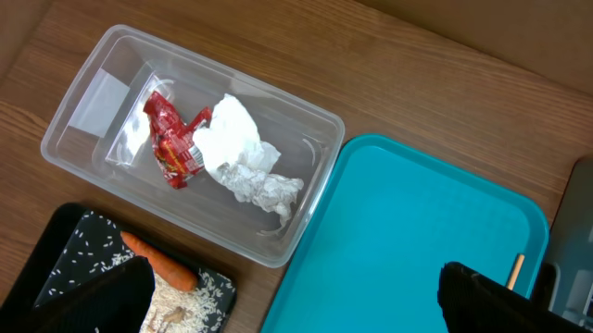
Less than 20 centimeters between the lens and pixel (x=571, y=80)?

no

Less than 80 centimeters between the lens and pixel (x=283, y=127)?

yes

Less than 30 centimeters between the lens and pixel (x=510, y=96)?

no

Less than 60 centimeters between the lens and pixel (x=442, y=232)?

yes

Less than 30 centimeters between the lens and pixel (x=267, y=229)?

no

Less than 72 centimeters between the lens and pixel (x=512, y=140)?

yes

